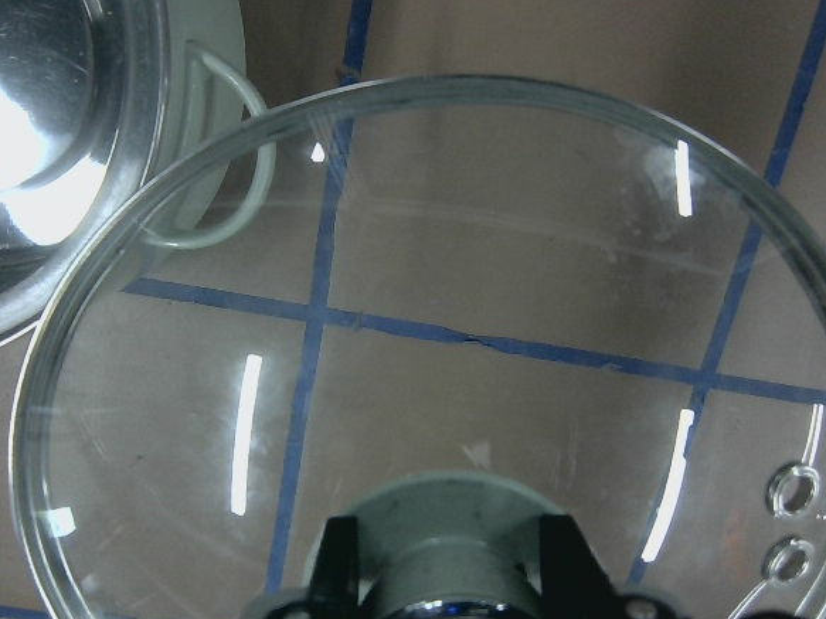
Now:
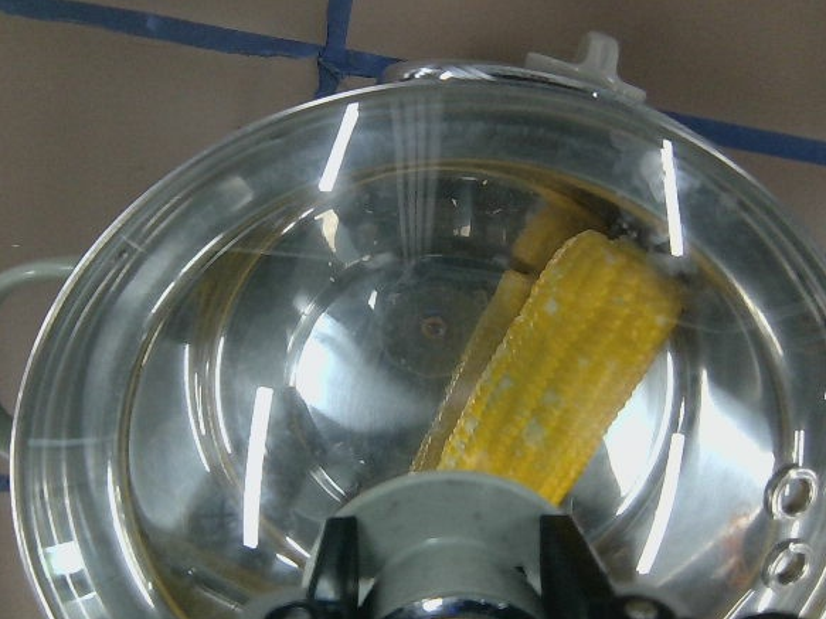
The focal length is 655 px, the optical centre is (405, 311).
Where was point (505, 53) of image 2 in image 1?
out of view
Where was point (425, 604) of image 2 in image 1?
moved
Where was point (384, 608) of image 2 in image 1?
moved
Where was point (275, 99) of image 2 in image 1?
out of view
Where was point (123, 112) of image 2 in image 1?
out of view
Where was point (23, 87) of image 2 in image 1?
out of view
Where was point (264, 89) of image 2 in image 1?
out of view
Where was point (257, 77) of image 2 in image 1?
out of view
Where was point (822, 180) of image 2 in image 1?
out of view
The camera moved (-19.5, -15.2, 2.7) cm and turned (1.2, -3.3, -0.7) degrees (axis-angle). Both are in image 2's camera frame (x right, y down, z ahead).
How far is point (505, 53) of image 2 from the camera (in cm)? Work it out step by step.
Same point in image 1: out of view, so can't triangulate
Depth by eye ≈ 27.9 cm
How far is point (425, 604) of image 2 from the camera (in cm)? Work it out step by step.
Same point in image 1: it moved, so can't triangulate
Depth by eye ≈ 13.2 cm
